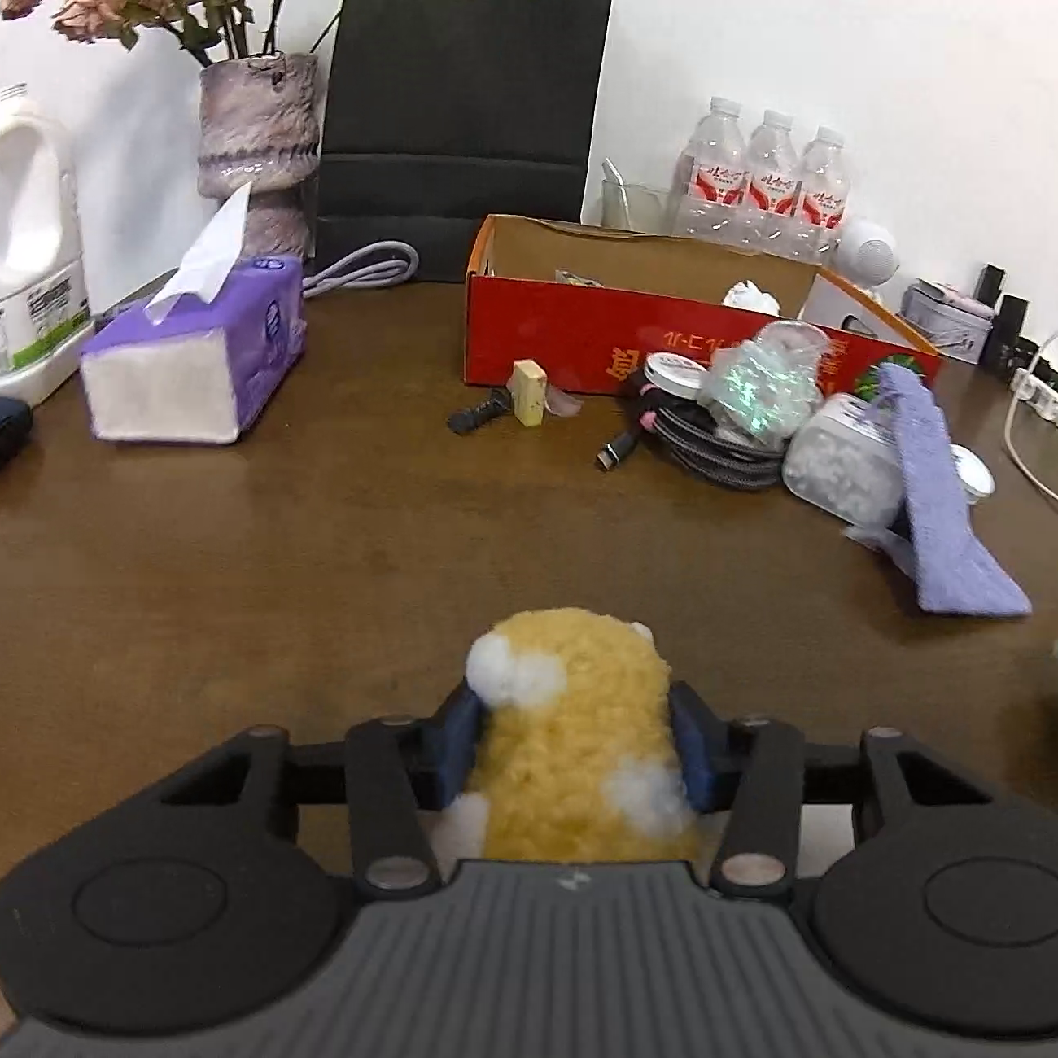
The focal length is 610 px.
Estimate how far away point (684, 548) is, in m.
0.265
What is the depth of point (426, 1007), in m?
0.039
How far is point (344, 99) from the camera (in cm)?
41.1
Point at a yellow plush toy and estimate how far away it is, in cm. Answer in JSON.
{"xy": [575, 732], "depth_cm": 11.8}
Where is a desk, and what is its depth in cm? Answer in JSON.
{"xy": [254, 554], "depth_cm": 22.6}
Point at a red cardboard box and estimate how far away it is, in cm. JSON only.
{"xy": [662, 343], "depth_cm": 34.7}
